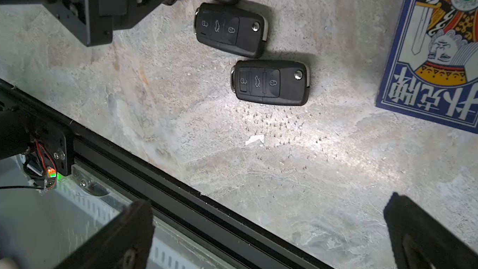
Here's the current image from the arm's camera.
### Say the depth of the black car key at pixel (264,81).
19.3 cm

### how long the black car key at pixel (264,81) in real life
6.7 cm

